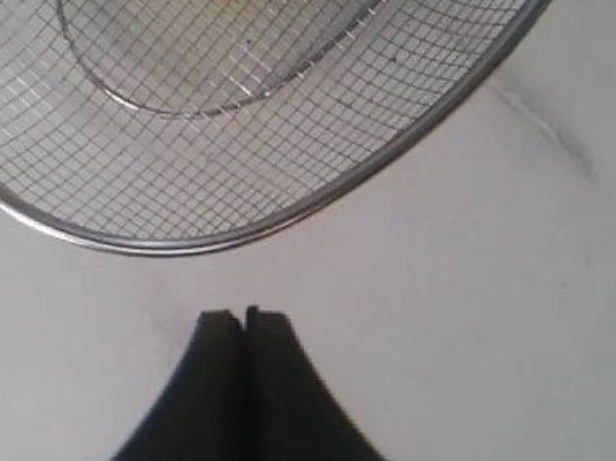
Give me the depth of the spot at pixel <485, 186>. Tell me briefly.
Somewhere near 34.0 cm.
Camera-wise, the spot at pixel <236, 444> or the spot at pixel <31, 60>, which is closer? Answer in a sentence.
The spot at pixel <236, 444> is the nearer one.
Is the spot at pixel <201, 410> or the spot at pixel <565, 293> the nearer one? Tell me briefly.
the spot at pixel <201, 410>
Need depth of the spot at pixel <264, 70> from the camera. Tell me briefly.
32.5 cm or so.
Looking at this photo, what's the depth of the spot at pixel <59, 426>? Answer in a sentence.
That's 34.5 cm.
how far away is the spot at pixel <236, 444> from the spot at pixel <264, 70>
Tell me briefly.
Looks like 25.0 cm.
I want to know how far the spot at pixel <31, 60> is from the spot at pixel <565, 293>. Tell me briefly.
Roughly 24.3 cm.
